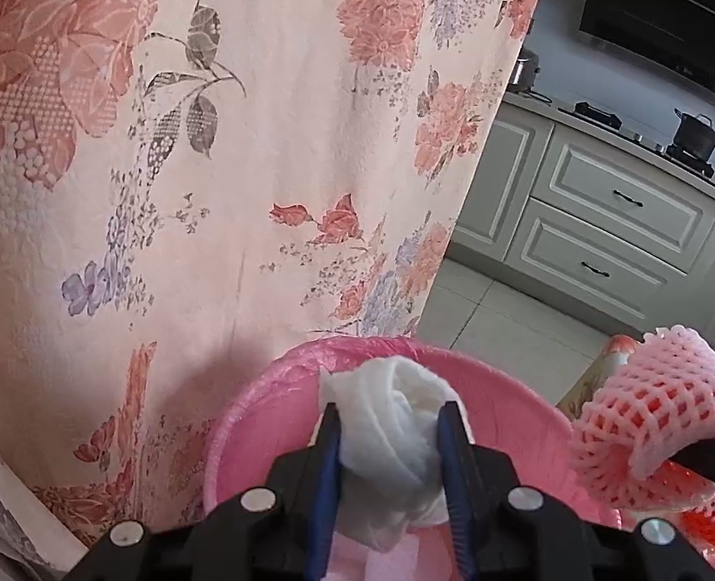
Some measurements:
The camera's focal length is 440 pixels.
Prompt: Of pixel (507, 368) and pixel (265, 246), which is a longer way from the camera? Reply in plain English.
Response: pixel (507, 368)

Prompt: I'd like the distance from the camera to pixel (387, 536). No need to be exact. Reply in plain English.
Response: It's roughly 11 centimetres from the lens.

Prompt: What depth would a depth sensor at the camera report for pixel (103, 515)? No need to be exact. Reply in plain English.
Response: I'd say 17 centimetres.

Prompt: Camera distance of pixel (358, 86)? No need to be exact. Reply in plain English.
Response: Estimated at 28 centimetres.

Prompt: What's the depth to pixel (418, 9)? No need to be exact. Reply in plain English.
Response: Approximately 27 centimetres.

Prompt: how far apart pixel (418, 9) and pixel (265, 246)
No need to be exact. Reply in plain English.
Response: Roughly 20 centimetres in a straight line.

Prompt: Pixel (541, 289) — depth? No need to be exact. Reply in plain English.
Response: Estimated at 178 centimetres.

